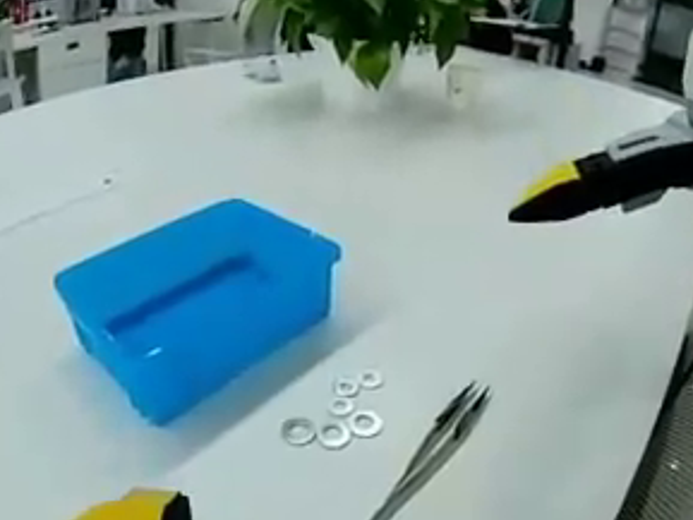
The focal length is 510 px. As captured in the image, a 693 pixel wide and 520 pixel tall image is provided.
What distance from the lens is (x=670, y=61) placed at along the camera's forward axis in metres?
4.262

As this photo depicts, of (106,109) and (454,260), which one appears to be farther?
(106,109)

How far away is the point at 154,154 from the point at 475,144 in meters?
0.465

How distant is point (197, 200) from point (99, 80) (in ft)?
7.770

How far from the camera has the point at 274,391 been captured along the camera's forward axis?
0.295 meters

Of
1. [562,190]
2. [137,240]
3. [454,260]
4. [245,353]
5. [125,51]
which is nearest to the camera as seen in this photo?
[562,190]

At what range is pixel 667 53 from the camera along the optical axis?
4.257m

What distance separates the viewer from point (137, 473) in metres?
0.236

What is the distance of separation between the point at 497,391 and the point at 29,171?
0.634m

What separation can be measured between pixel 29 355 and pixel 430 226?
37.3 centimetres

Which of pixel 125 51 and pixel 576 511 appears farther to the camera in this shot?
pixel 125 51

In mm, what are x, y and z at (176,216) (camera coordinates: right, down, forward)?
(-171, -43, 483)

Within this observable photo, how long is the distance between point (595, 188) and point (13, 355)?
39.3 centimetres

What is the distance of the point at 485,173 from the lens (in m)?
0.630

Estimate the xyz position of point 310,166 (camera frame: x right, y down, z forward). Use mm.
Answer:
(-46, -114, 609)

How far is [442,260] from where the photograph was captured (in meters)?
0.435

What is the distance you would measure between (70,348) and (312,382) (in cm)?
17.5

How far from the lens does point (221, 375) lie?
29.1cm

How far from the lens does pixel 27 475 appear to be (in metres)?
0.222

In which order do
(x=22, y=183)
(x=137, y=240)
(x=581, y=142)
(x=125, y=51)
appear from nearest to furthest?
(x=137, y=240) → (x=22, y=183) → (x=581, y=142) → (x=125, y=51)

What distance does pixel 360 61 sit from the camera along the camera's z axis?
72.7 centimetres

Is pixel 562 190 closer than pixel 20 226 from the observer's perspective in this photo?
Yes

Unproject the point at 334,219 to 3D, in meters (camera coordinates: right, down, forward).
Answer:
(-0.012, -0.040, 0.491)
